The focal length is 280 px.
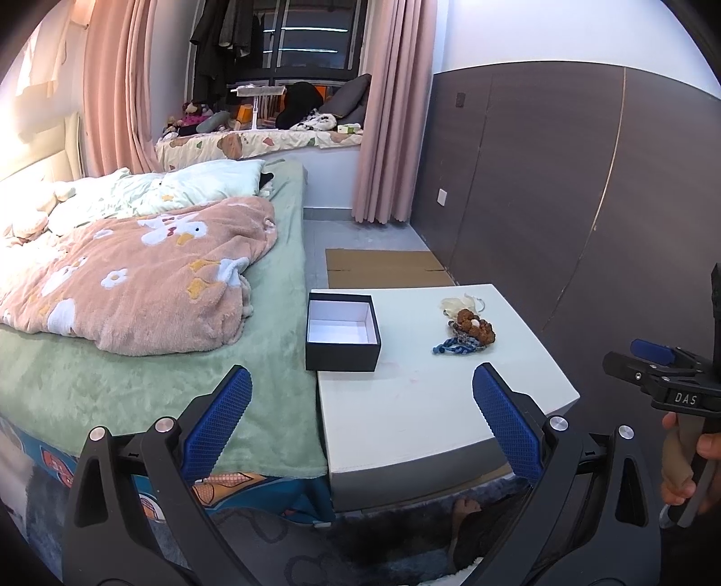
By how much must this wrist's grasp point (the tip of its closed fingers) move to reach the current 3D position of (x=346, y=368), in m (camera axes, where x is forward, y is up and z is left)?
(0.268, -0.083, 0.020)

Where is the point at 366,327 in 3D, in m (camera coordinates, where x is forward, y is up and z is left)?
(0.480, -0.068, -0.009)

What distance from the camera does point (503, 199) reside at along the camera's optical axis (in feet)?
3.467

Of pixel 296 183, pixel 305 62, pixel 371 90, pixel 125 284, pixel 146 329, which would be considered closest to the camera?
pixel 146 329

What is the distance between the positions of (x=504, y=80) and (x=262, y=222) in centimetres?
122.5

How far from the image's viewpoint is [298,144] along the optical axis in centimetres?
167.1

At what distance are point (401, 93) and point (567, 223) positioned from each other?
4.302ft

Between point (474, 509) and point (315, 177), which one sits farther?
point (315, 177)

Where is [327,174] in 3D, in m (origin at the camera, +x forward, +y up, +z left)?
(1.842, 0.812, 0.233)

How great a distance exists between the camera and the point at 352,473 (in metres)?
0.282

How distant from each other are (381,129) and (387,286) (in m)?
1.027

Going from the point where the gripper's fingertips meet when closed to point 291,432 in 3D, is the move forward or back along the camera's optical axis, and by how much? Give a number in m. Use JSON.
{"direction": "forward", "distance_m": 0.185}

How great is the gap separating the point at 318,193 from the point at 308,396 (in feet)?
5.834

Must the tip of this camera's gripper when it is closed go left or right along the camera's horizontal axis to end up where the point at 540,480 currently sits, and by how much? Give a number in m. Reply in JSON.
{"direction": "right", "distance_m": 0.046}

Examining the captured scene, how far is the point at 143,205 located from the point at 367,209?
144.0 cm

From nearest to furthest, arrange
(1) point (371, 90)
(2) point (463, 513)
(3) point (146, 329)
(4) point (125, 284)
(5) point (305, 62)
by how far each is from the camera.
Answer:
(3) point (146, 329) → (4) point (125, 284) → (2) point (463, 513) → (1) point (371, 90) → (5) point (305, 62)

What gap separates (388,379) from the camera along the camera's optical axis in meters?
0.401

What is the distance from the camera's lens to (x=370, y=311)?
451 mm

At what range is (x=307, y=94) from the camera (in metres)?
1.828

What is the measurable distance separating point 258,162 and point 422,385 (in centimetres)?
110.0

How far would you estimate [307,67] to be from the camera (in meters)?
2.024

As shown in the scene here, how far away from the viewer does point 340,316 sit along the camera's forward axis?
48.6 centimetres

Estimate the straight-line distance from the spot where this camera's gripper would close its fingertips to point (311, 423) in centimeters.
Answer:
25.5

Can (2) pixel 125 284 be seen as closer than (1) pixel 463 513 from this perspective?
Yes

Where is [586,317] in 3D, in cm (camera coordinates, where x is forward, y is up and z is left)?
(65.6, -9.0, -71.1)

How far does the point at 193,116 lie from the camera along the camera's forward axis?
1861mm

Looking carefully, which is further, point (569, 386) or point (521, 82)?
point (521, 82)
